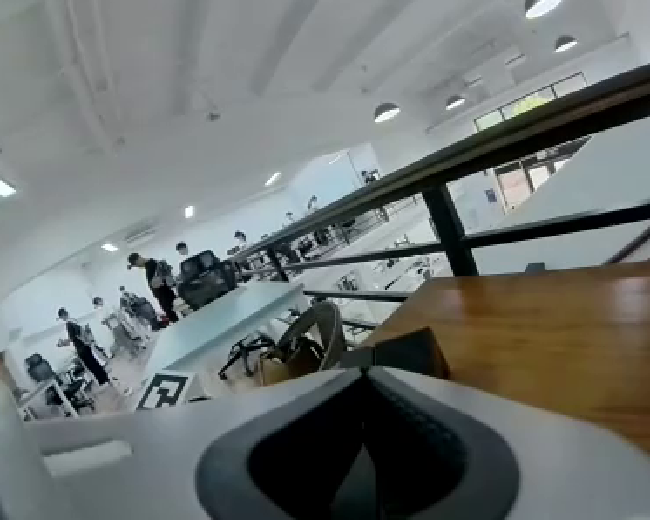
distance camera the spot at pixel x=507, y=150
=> Roughly 0.41 meters.
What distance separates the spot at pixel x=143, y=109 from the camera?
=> Looks like 3.48 meters.
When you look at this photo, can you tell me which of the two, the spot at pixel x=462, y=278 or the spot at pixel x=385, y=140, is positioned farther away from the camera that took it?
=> I'd go with the spot at pixel x=385, y=140.
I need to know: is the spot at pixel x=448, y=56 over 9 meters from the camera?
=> Nope
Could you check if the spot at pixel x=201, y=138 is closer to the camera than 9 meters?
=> Yep
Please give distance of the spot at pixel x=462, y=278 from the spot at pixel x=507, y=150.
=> It comes to 0.30 meters.
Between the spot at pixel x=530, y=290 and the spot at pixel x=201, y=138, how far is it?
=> Straight line: 5.27 meters.
